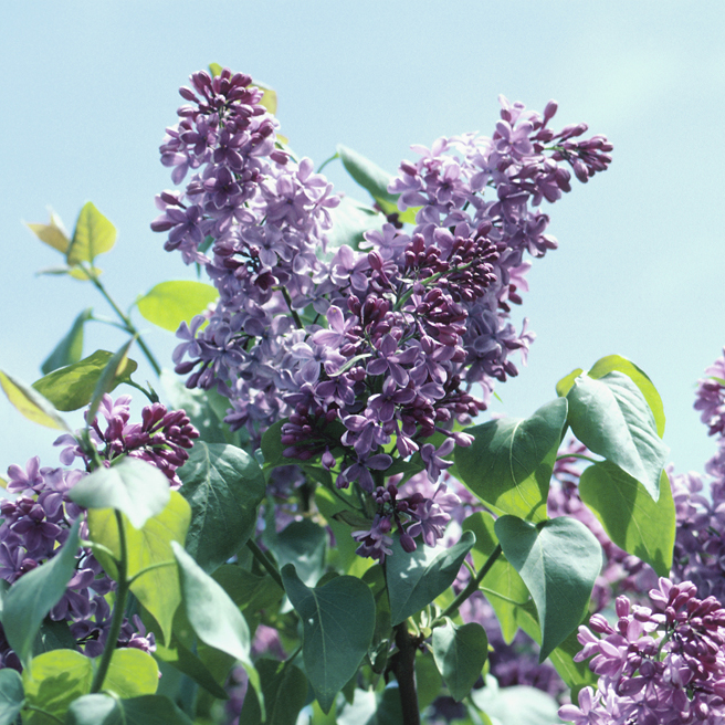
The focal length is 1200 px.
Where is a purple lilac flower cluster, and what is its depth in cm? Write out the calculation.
Pixel: (369, 296)
Edge pixels: (166, 247), (523, 285)
Span in the image = sqrt((523 - 166)^2 + (285 - 247)^2) = 359 px
True span: about 15.6 cm
Depth = focal length * true span / span in the image = 1200 * 15.6 / 359 = 52.1 cm
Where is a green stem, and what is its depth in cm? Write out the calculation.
Pixel: (117, 608)
Edge pixels: (100, 691), (122, 512)
Span in the image = sqrt((122 - 100)^2 + (691 - 512)^2) = 180 px
True span: about 6.3 cm
Depth = focal length * true span / span in the image = 1200 * 6.3 / 180 = 42.0 cm
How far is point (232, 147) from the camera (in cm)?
51.6
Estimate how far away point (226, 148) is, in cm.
51.8
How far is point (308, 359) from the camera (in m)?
0.498
